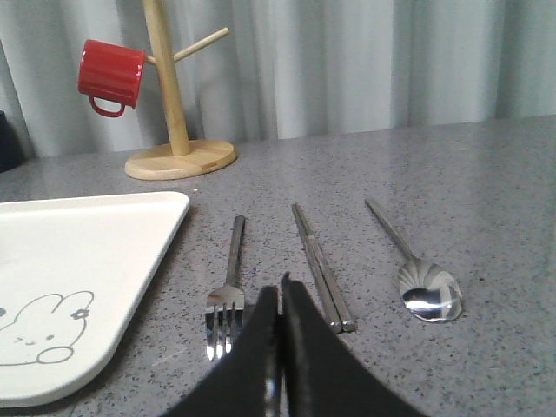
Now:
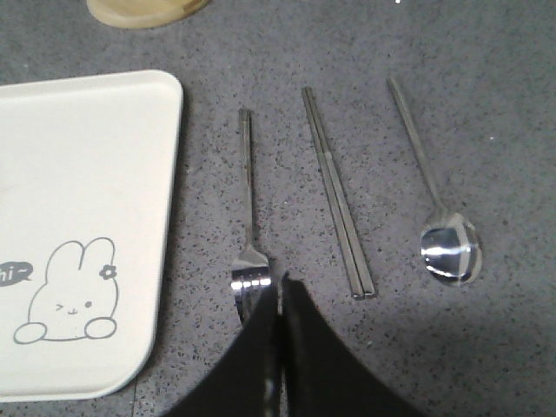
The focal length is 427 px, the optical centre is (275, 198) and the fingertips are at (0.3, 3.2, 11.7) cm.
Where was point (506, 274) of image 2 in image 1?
[490, 313]
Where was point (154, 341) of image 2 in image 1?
[106, 363]
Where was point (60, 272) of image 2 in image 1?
[32, 314]
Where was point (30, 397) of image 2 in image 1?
out of view
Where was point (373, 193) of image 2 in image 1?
[352, 262]
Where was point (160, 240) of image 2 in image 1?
[139, 289]
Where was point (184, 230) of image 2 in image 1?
[166, 287]
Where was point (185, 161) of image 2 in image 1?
[180, 245]
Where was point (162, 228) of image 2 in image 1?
[143, 282]
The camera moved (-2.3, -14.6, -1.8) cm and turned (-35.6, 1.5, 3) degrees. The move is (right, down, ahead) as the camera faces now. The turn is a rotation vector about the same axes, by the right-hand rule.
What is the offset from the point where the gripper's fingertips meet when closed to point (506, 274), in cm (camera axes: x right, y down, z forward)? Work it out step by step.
Same point in image 1: (490, 313)
Lens distortion: small
Without the rotation = (490, 313) rotated by (35.6, -1.5, -3) degrees = (483, 27)
Shift in y = 27 − 274 = -247 px
Pixels from centre = 27 − 198 = -171 px
Depth = (focal length × move down − pixels from centre × move ahead) / shift = (427 × (-14.6) − (-171) × (-1.8)) / (-247) = (-6234.2 − 307.8) / (-247) = -6542 / (-247) = 26.5 cm
Right of the camera ≈ 14.2 cm
Down from the camera ≈ 4.6 cm
From the fingertips = (right, down, depth) − fingertips = (14.2, 4.6, 26.5) − (0.3, 3.2, 11.7) = (13.9, 1.4, 14.8) cm
Between the fingers? no
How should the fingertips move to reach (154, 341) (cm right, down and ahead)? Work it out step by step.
Same point in image 1: (106, 363)
Lens distortion: small
Without the rotation = (106, 363) rotated by (35.6, -1.5, -3) degrees = (102, 97)
Shift in y = 97 − 341 = -244 px
Pixels from centre = 97 − 198 = -101 px
Depth = (focal length × move down − pixels from centre × move ahead) / shift = (427 × (-14.6) − (-101) × (-1.8)) / (-244) = (-6234.2 − 181.8) / (-244) = -6416 / (-244) = 26.3 cm
Right of the camera = (x − centre x) × depth / focal length = (154 − 275) × 26.3 / 427 = -7.5 cm
Down from the camera = (y − centre y) × depth / focal length = (341 − 198) × 26.3 / 427 = 8.8 cm
From the fingertips = (right, down, depth) − fingertips = (-7.5, 8.8, 26.3) − (0.3, 3.2, 11.7) = (-7.8, 5.6, 14.6) cm
Between the fingers? no
